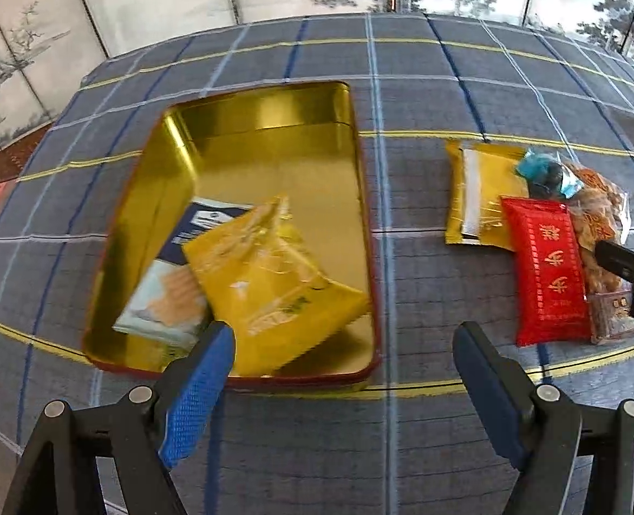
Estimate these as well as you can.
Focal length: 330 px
Q: Distance of the point at (242, 200) from the lens? Answer in a sentence.
A: The point at (242, 200) sits about 26.0 cm away.
Q: If I'm looking through this camera, how far away is the point at (469, 156)? Answer in a sentence.
A: Its depth is about 23.0 cm.
Q: distance camera the point at (199, 218)
Answer in a sentence.
A: The depth is 22.3 cm.
Q: Could you estimate how much farther the point at (417, 113) is from the camera than the point at (432, 177)? Tell me briefly.
A: 4.2 cm more distance.
Q: How far is the point at (411, 209) from where the picture was taken? Tell me briefly.
A: Somewhere near 23.7 cm.
Q: Is the gap between the camera and the point at (332, 269) smaller than 13 cm? Return a boolean.
A: False
